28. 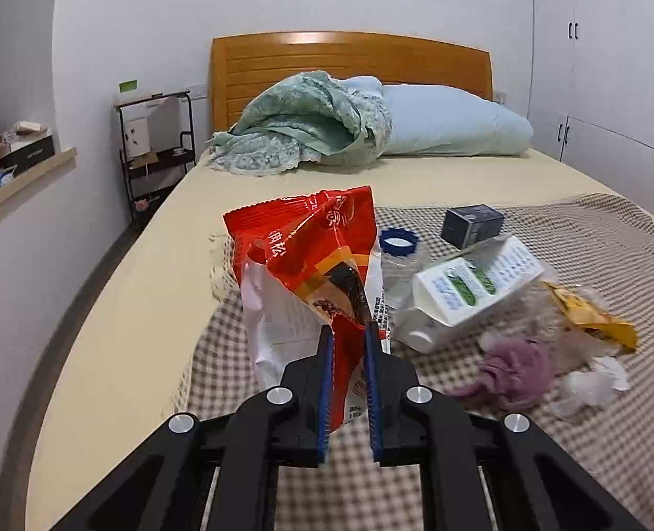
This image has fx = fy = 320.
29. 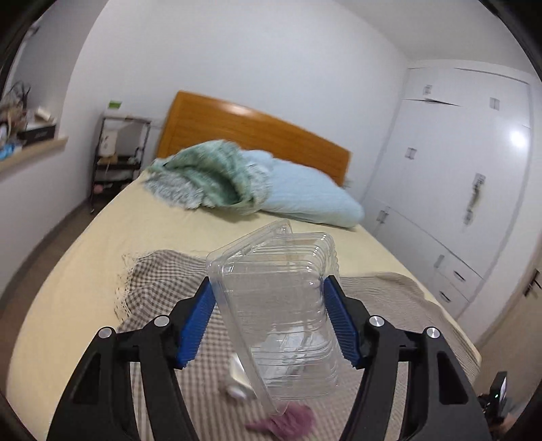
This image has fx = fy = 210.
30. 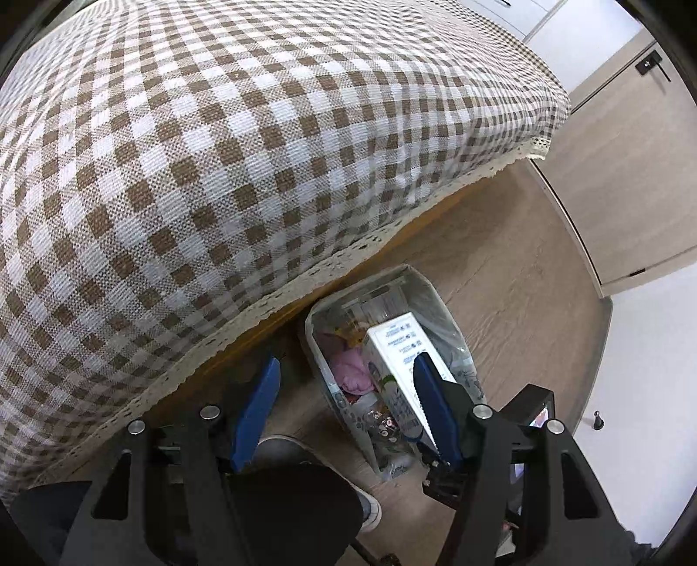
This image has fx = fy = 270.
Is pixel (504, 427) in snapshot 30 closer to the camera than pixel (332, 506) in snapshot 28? Yep
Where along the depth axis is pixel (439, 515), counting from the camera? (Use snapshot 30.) 1.6 feet
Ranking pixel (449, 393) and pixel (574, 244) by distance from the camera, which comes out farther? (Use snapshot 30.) Pixel (574, 244)
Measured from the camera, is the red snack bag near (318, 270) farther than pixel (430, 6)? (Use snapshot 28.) Nope
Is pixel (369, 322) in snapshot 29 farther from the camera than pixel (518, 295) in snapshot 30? Nope
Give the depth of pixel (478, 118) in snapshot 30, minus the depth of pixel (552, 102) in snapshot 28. -4.9 feet
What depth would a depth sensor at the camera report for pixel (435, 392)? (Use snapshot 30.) 0.3 feet
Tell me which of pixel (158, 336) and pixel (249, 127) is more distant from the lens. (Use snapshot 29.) Pixel (249, 127)
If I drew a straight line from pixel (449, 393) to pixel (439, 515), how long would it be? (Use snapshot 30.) 2.2 feet
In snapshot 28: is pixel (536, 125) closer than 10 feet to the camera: Yep
